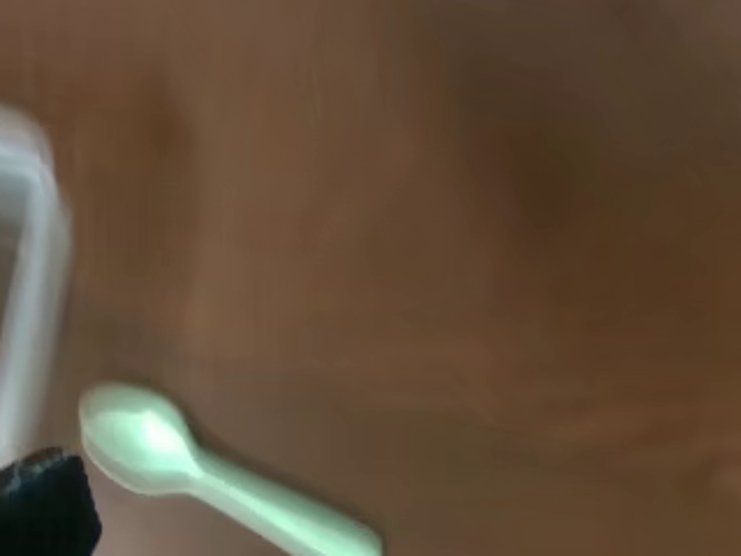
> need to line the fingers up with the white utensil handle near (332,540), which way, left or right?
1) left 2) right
1)
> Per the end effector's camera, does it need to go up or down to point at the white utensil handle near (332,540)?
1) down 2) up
1)
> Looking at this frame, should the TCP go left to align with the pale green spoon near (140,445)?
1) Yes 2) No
1)
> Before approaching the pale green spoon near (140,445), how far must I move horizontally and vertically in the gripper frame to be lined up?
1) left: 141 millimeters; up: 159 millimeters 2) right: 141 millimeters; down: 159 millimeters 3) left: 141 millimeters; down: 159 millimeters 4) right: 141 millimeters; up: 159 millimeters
3)
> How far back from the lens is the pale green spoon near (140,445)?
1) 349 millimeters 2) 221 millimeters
1)
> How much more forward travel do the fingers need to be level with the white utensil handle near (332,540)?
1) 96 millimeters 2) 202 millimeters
2)
